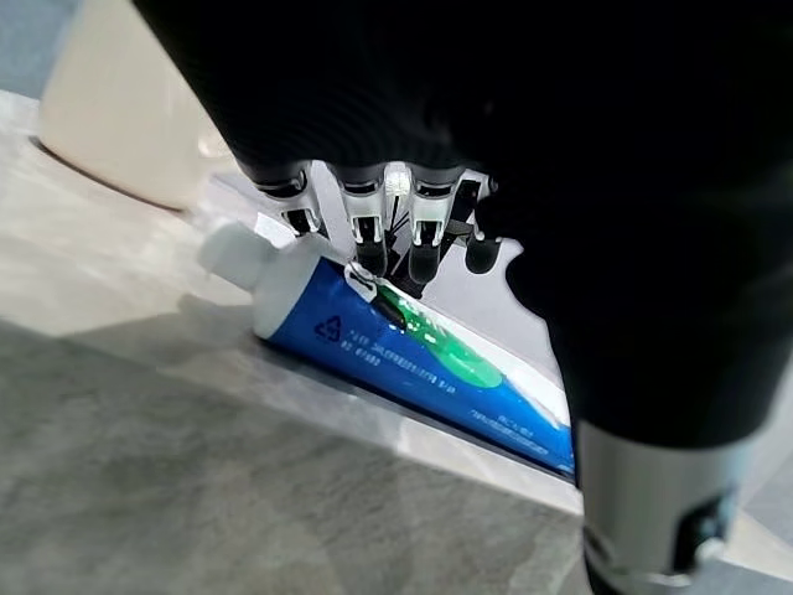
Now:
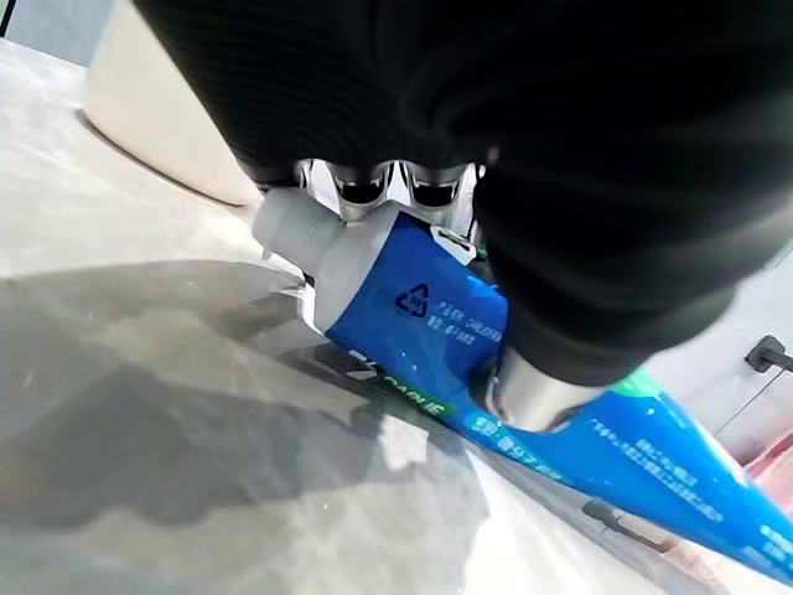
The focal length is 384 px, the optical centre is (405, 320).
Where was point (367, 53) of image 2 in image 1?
on the gripper
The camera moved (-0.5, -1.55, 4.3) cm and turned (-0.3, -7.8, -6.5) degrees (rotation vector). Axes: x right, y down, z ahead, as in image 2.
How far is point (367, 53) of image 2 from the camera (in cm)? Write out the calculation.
Match in image 1: it moves with the camera, so can't triangulate
Depth ≈ 6.0 cm
